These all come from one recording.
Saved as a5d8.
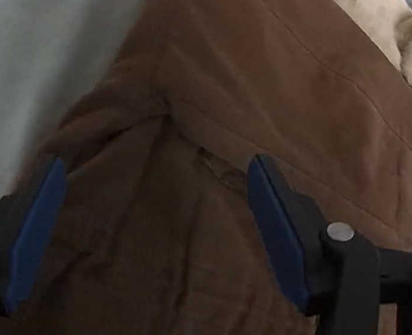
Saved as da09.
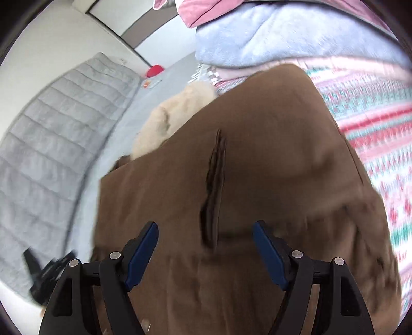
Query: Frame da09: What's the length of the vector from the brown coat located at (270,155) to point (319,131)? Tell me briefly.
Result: approx 6.5 centimetres
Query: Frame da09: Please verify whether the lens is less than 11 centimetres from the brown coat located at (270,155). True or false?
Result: false
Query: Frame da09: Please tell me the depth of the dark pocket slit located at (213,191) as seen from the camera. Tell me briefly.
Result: It's 18.4 centimetres away.
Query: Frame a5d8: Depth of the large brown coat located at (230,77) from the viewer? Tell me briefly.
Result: 17.9 centimetres.
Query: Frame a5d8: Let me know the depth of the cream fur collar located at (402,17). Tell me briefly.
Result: Maybe 41.9 centimetres.
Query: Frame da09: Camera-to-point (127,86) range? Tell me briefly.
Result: Approximately 102.9 centimetres.
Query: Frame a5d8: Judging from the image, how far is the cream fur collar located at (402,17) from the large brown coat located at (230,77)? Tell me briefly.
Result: About 38.4 centimetres.
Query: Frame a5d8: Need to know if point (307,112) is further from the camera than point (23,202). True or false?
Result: true
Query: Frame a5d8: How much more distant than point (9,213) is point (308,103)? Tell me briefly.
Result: Roughly 12.6 centimetres.
